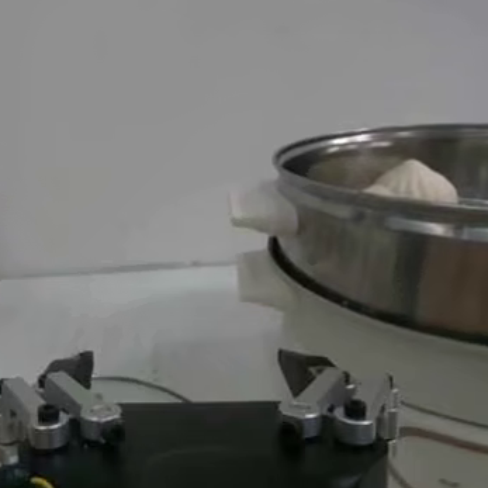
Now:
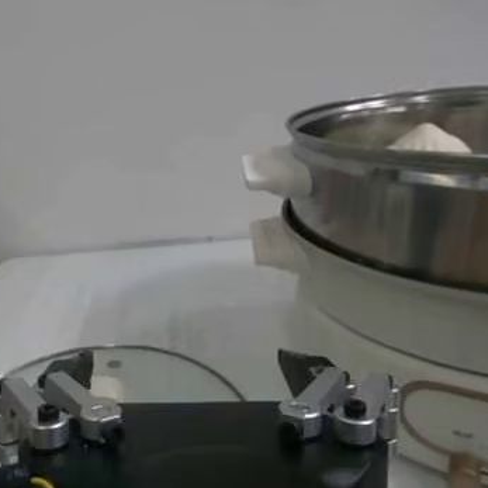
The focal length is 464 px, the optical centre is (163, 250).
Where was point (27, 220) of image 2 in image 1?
[11, 241]
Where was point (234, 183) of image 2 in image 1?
[219, 214]
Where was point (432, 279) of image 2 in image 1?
[417, 325]
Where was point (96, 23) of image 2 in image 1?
[85, 47]
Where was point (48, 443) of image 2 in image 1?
on the gripper
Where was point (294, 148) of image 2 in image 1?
[280, 184]
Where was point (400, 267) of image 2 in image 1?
[385, 313]
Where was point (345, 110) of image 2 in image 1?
[332, 143]
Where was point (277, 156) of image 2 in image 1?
[263, 192]
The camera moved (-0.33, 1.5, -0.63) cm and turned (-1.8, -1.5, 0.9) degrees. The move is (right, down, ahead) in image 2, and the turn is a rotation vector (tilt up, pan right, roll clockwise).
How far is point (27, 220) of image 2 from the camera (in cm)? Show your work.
In image 1: (11, 241)
Lens distortion: small
Corrected for the turn = (11, 241) rotated by (1.8, 1.5, -0.9) degrees = (24, 229)
Shift in y = 229 - 220 = 9 px, too small to triangulate
Depth ≈ 72.5 cm
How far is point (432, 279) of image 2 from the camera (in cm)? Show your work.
In image 1: (417, 325)
Lens distortion: small
Corrected for the turn = (417, 325) rotated by (1.8, 1.5, -0.9) degrees = (433, 307)
Shift in y = 307 - 279 = 28 px
Pixels from centre = 307 - 250 = 57 px
Depth = (focal length * move down - pixels from centre * move ahead) / shift = (464 * 1.5 - 57 * (-0.63)) / 28 = (696 - (-35.91)) / 28 = 731.91 / 28 = 26.1 cm
